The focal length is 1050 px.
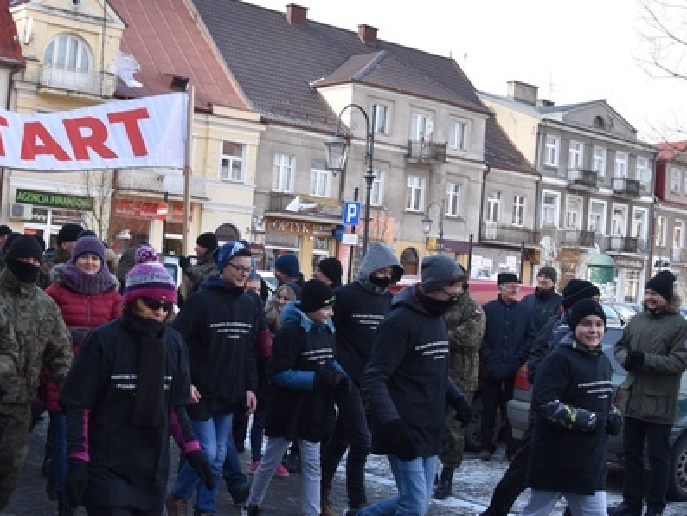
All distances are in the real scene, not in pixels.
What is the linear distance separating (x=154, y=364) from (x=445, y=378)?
6.76 feet

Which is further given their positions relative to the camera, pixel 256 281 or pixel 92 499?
pixel 256 281

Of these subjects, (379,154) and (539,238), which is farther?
(539,238)

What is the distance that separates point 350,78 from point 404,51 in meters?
9.68

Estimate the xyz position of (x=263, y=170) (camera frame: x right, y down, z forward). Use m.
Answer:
(-3.03, -3.32, 39.68)

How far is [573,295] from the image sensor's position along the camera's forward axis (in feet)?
25.4

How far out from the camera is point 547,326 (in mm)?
9929

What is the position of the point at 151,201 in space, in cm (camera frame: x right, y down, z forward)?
(-670, -196, 3629)

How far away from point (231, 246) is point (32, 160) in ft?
13.6

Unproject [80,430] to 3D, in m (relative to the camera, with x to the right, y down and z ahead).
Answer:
(-1.15, 0.75, 4.54)

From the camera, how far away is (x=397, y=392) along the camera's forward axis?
601 centimetres

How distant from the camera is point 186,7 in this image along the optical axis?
42.4 metres

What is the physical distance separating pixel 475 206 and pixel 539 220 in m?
5.64

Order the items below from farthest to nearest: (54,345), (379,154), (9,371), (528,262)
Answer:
(528,262), (379,154), (54,345), (9,371)

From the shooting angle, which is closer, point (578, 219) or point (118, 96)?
point (118, 96)

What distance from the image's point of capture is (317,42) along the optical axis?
46.3 m

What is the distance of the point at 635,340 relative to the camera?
28.1ft

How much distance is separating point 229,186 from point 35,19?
9094mm

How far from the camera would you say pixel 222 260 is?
7308 millimetres

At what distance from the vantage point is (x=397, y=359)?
19.4 feet

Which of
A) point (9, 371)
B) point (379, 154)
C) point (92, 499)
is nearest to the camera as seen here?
point (92, 499)

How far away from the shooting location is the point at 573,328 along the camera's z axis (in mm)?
6290

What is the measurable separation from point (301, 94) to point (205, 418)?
36323 millimetres
